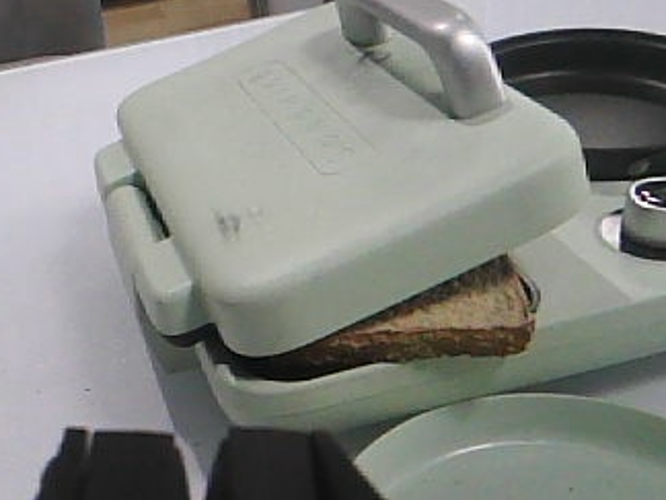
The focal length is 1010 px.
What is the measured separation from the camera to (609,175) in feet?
1.73

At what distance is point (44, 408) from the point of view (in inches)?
19.04

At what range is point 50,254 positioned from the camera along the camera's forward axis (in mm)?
606

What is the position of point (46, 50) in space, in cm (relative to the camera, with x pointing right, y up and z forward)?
(-49.4, 34.5, 170.3)

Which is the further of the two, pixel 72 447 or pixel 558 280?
pixel 558 280

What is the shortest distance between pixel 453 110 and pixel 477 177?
0.161 ft

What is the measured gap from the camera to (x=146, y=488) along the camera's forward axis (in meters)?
0.10

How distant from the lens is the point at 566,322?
437 mm

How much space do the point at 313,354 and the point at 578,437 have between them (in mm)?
123

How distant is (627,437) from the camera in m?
0.44

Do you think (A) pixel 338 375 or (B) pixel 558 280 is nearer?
(A) pixel 338 375

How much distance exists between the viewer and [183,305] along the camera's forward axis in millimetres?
413

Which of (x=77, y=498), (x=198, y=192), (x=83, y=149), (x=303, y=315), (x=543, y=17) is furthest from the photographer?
(x=543, y=17)

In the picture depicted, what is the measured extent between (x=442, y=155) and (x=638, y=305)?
0.11 meters

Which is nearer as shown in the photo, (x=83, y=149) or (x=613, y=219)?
(x=613, y=219)

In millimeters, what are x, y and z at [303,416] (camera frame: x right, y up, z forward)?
(-12, -68, 414)

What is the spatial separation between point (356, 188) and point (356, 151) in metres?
0.03

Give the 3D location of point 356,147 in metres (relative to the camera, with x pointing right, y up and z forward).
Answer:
(0.010, 0.045, 0.449)

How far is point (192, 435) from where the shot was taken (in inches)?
18.33

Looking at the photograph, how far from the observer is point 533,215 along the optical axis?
0.41 meters

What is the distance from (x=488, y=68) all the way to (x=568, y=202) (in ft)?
0.22

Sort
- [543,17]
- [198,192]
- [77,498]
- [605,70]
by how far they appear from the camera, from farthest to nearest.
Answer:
1. [543,17]
2. [605,70]
3. [198,192]
4. [77,498]

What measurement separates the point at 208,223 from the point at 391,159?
0.08 m
